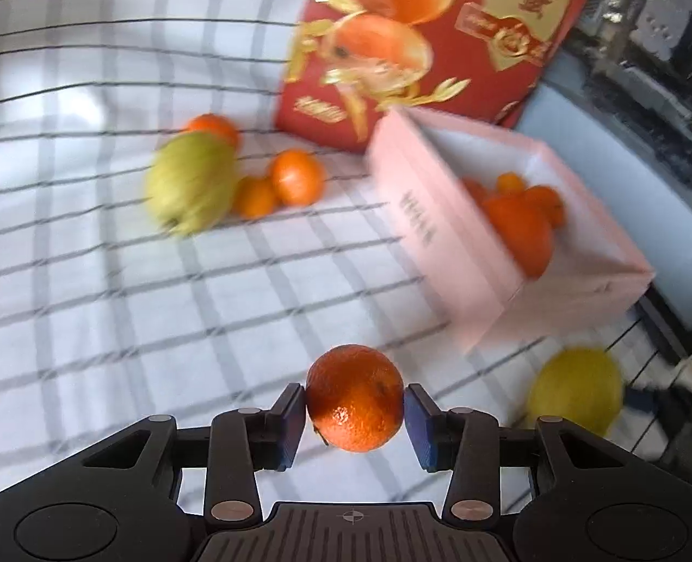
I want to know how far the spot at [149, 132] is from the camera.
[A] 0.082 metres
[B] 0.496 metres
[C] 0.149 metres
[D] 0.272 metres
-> [D] 0.272 metres
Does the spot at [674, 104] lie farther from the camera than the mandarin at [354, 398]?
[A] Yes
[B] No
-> [A] Yes
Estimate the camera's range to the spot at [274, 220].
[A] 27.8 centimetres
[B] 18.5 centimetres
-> [A] 27.8 centimetres
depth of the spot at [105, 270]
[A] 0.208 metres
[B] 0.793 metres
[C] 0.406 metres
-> [A] 0.208 metres
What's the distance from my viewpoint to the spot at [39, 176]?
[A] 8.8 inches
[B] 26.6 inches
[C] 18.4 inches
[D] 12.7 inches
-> [A] 8.8 inches
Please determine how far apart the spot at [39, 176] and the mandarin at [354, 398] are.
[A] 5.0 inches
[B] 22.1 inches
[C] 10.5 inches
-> [C] 10.5 inches
